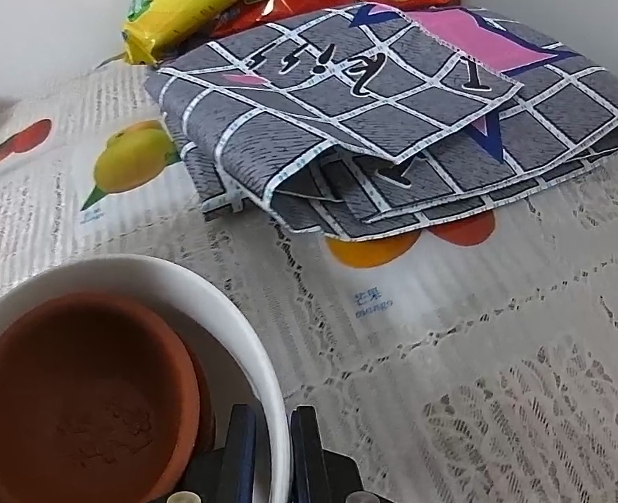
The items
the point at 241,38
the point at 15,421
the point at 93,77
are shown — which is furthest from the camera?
the point at 93,77

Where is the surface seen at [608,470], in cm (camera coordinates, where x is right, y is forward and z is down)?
(11.5, 11.8, 7.5)

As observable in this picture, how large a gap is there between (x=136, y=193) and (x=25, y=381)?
0.504 ft

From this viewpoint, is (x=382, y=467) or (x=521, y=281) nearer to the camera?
(x=382, y=467)

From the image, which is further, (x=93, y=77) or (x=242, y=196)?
(x=93, y=77)

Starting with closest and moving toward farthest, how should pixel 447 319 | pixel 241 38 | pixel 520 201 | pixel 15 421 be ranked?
pixel 15 421, pixel 447 319, pixel 520 201, pixel 241 38

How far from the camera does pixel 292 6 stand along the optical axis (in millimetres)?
322

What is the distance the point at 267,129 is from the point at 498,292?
0.381 feet

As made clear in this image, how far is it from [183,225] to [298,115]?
82 millimetres

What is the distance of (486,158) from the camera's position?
0.202 metres

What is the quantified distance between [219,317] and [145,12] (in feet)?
1.032

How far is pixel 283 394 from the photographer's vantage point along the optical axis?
15.7 cm

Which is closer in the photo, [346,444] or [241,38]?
[346,444]

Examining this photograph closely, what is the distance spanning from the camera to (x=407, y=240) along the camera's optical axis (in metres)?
0.194

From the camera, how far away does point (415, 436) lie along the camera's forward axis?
14.1cm

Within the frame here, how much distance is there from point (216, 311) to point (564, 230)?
17.4 cm

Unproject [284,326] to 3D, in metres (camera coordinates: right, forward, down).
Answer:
(-0.010, 0.175, 0.031)

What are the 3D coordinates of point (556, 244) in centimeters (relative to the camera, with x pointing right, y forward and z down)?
(12.0, 18.6, -0.7)

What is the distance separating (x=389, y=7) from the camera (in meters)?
0.261

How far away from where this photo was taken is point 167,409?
0.116m

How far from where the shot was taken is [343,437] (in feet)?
0.474

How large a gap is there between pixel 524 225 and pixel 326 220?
100 mm

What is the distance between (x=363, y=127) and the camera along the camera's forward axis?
0.659 ft
